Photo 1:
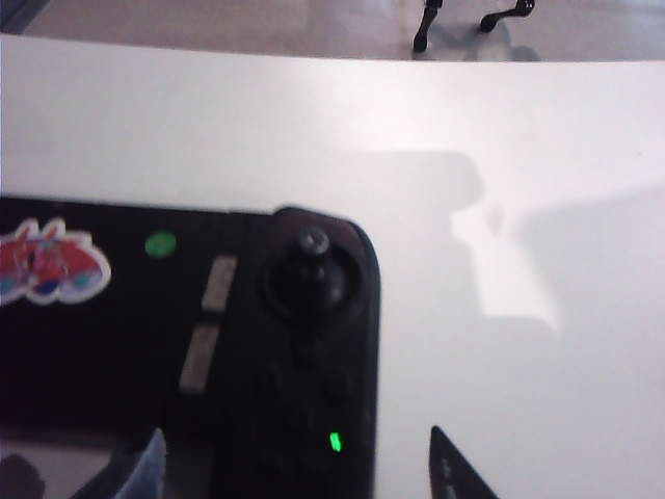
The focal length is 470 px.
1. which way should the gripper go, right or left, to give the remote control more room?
right
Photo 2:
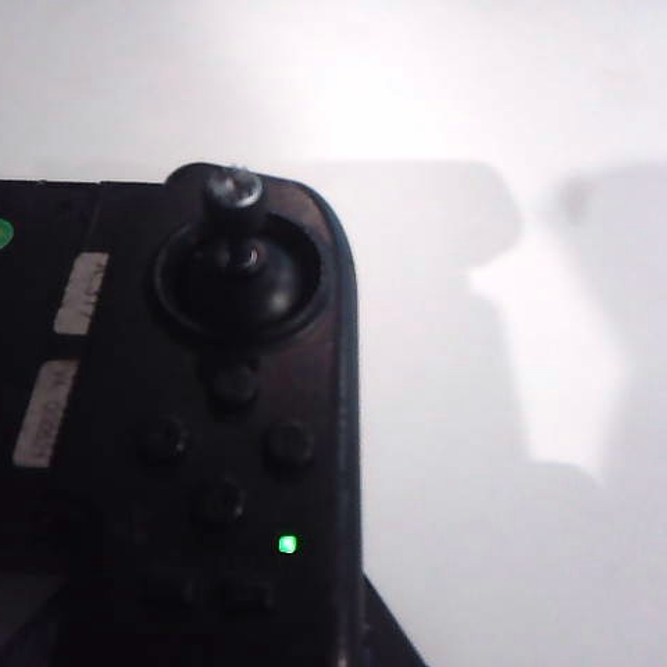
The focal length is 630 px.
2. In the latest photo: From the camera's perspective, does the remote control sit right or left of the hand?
left
